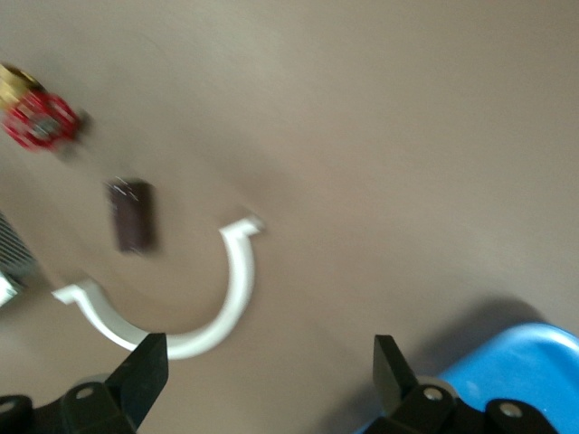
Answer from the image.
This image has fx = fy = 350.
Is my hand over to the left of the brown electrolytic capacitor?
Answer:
No.
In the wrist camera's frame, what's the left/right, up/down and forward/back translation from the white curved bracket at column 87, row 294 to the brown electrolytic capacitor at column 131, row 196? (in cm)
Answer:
right by 5.0 / up by 8.8 / back by 1.9
